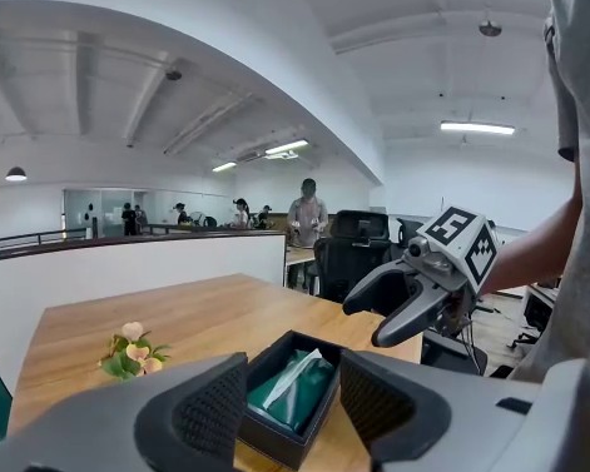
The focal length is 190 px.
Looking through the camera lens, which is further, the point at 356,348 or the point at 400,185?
the point at 400,185

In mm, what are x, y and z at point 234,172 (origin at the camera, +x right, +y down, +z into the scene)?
(-2093, -2277, 6400)

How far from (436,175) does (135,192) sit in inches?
305.48

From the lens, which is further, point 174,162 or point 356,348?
point 174,162

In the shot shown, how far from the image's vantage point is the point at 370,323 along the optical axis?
0.586 metres

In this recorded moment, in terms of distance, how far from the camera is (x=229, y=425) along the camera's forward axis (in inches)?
2.36

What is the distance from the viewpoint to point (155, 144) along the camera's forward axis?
483.6 centimetres

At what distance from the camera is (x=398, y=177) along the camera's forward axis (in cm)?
401.7

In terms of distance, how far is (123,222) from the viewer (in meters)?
4.372

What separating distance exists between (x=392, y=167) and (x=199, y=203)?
567.9cm

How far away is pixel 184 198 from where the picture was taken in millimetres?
5545

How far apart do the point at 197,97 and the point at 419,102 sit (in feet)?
13.353

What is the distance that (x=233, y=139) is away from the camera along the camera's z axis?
4.861m

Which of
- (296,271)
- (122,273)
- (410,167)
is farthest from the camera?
(410,167)

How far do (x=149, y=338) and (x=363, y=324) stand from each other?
660mm

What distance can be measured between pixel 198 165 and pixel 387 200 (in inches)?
229.22

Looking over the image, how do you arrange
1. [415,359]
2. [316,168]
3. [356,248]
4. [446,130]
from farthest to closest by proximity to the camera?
[316,168], [446,130], [356,248], [415,359]

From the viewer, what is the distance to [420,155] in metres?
3.740

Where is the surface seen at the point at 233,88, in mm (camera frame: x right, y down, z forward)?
(-1058, -2648, 2868)

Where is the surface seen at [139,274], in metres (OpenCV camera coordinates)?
(-0.698, 0.159, 0.693)

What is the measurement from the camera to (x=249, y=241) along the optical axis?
1209mm

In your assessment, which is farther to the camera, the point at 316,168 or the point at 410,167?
the point at 316,168

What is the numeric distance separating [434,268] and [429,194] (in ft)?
14.995
